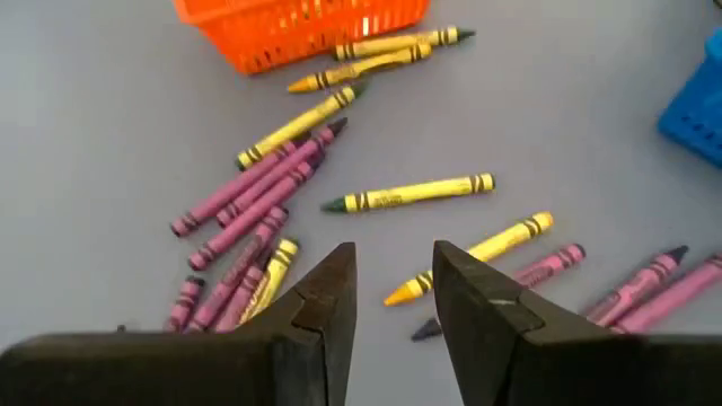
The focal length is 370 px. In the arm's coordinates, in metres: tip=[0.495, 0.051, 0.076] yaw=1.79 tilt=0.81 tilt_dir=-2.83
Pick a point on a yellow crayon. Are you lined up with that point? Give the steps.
Yellow crayon: pixel (477, 184)
Spot straight below the gripper: (395, 305)
Error right in the image: about 0.044 m
Error up in the image: about 0.060 m
Image right, in the arm's axes = (cos(yaw), sin(yaw)) = (cos(1.79), sin(1.79)) = (-0.217, 0.976)
Image up, in the arm's axes = (-sin(yaw), cos(yaw)) = (-0.976, -0.217)
Move = error right * image right + error up * image up = 0.044 * (-0.217, 0.976) + 0.060 * (-0.976, -0.217) = (-0.068, 0.030) m
Goal = tip + move = (0.495, 0.051) + (-0.068, 0.030) = (0.427, 0.081) m
Distance to move = sqrt((-0.068)^2 + 0.030^2) = 0.074 m
Lined up (within 0.02 m)? 0.074 >= 0.02, so no
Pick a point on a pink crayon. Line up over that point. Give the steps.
Pink crayon: pixel (635, 289)
Spot straight below the gripper: (395, 305)
Error right in the image: about 0.109 m
Error up in the image: about 0.005 m
Image right, in the arm's axes = (cos(yaw), sin(yaw)) = (cos(1.79), sin(1.79)) = (-0.217, 0.976)
Image up, in the arm's axes = (-sin(yaw), cos(yaw)) = (-0.976, -0.217)
Move = error right * image right + error up * image up = 0.109 * (-0.217, 0.976) + 0.005 * (-0.976, -0.217) = (-0.029, 0.105) m
Goal = tip + move = (0.495, 0.051) + (-0.029, 0.105) = (0.466, 0.156) m
Distance to move = sqrt((-0.029)^2 + 0.105^2) = 0.109 m
Lined up to begin with (within 0.02 m)? 0.109 >= 0.02, so no
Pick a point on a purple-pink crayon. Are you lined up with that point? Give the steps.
Purple-pink crayon: pixel (317, 144)
Spot straight below the gripper: (395, 305)
Error right in the image: about -0.041 m
Error up in the image: about 0.087 m
Image right, in the arm's axes = (cos(yaw), sin(yaw)) = (cos(1.79), sin(1.79)) = (-0.217, 0.976)
Image up, in the arm's axes = (-sin(yaw), cos(yaw)) = (-0.976, -0.217)
Move = error right * image right + error up * image up = -0.041 * (-0.217, 0.976) + 0.087 * (-0.976, -0.217) = (-0.076, -0.059) m
Goal = tip + move = (0.495, 0.051) + (-0.076, -0.059) = (0.419, -0.008) m
Distance to move = sqrt((-0.076)^2 + (-0.059)^2) = 0.096 m
Lined up (within 0.02 m)? 0.096 >= 0.02, so no
